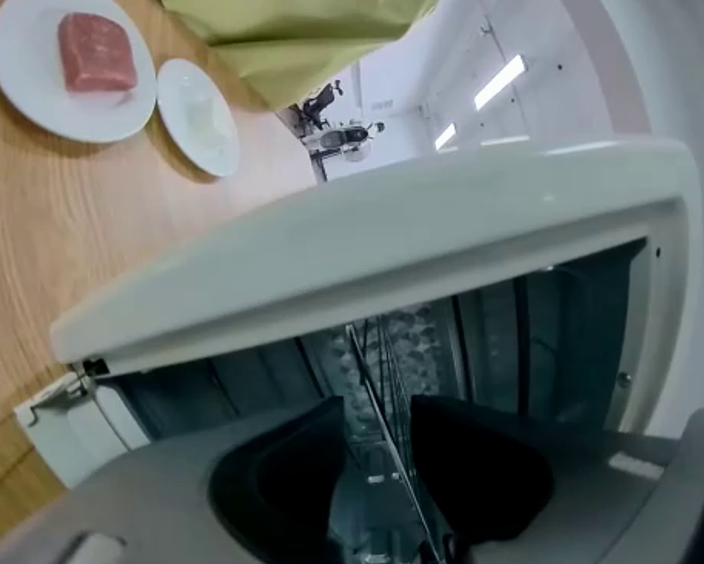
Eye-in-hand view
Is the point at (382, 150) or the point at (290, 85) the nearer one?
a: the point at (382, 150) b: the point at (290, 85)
b
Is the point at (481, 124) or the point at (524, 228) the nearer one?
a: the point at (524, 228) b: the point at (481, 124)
a
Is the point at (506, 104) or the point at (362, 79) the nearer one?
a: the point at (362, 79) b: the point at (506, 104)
b
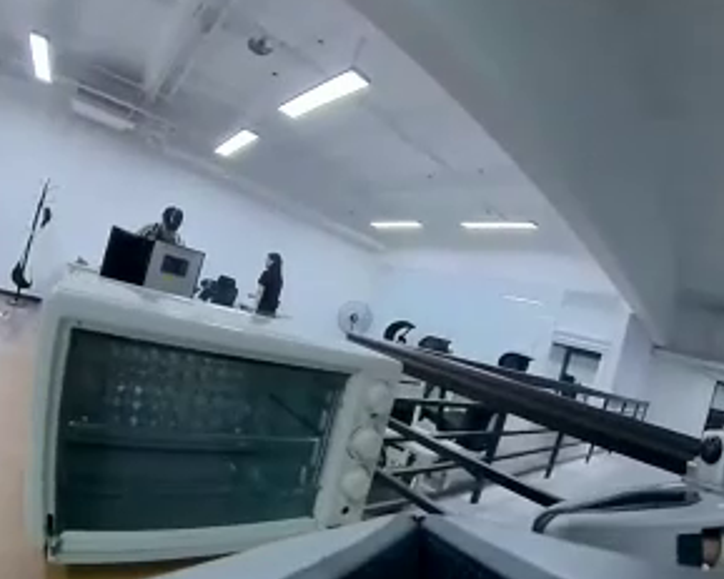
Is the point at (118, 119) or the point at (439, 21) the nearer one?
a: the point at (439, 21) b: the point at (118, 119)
a
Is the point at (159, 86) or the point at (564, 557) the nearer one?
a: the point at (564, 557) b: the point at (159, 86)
a
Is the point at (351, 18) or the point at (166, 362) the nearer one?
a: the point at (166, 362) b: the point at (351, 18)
a
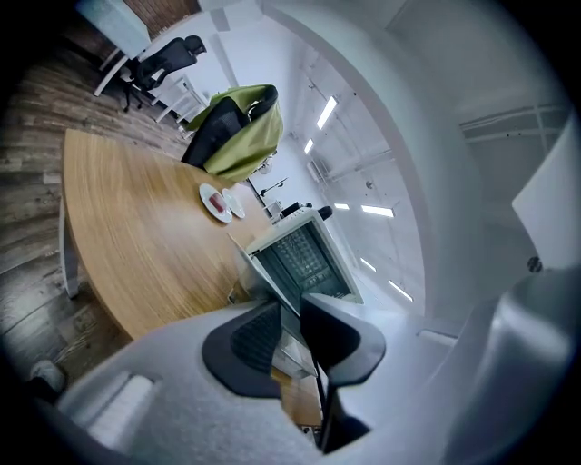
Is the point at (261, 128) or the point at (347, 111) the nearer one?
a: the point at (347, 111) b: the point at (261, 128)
b
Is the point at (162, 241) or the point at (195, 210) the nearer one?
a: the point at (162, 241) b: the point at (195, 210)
a
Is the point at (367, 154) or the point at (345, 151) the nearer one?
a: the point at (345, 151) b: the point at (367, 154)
b
